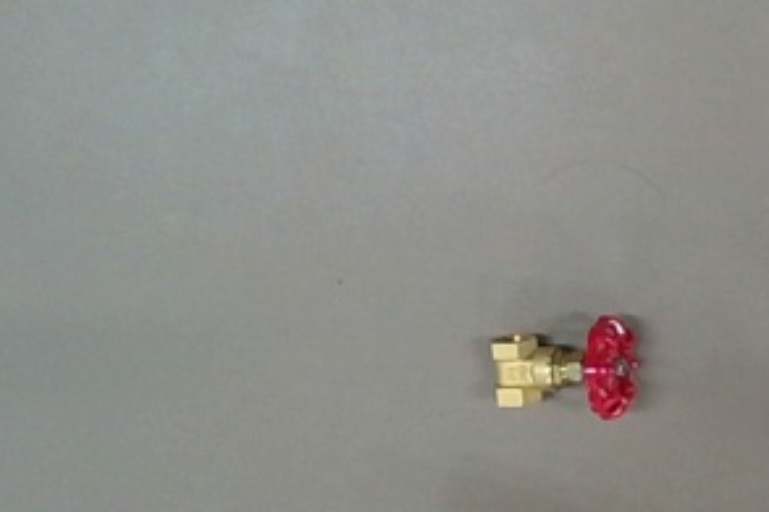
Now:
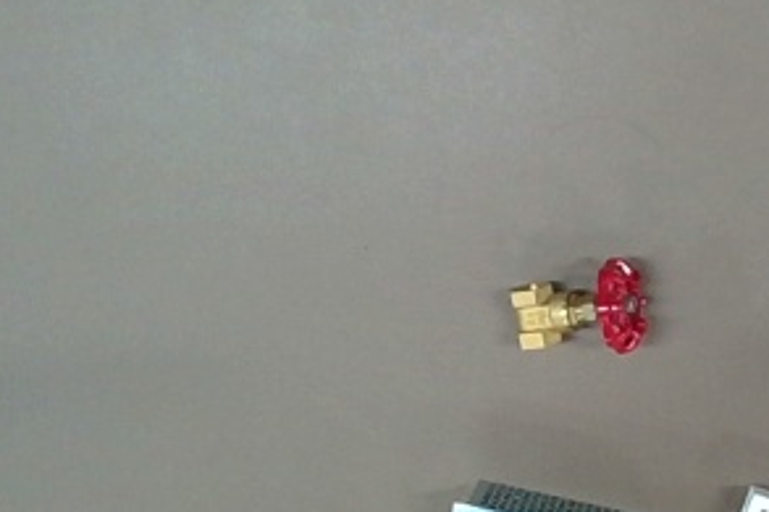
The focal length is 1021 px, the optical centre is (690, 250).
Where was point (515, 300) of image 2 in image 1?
[496, 352]
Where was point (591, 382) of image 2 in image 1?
[570, 446]
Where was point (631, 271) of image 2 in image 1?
[624, 331]
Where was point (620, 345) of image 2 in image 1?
[606, 410]
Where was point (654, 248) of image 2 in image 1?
[650, 307]
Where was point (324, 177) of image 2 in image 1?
[301, 201]
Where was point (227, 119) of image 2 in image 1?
[202, 130]
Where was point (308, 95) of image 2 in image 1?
[292, 112]
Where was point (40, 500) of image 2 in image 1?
out of view
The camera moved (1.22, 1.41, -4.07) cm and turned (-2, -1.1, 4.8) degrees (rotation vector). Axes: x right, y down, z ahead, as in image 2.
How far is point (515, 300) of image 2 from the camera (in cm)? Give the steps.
Same point in image 1: (496, 352)
Lens distortion: small
Corrected for the turn = (496, 352) rotated by (2, 1.1, -4.8) degrees = (524, 331)
Shift in y = 331 - 300 = 31 px
Pixels from centre = 331 - 250 = 81 px
Depth = (focal length × move down - pixels from centre × move ahead) / shift = (1021 × 1.41 - 81 × (-4.07)) / 31 = (1439.61 - (-329.67)) / 31 = 1769.28 / 31 = 57.1 cm
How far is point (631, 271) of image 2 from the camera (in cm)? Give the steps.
Same point in image 1: (624, 331)
Lens distortion: small
Corrected for the turn = (624, 331) rotated by (2, 1.1, -4.8) degrees = (649, 300)
Shift in y = 300 - 271 = 29 px
Pixels from centre = 300 - 250 = 50 px
Depth = (focal length × move down - pixels from centre × move ahead) / shift = (1021 × 1.41 - 50 × (-4.07)) / 29 = (1439.61 - (-203.5)) / 29 = 1643.11 / 29 = 56.7 cm
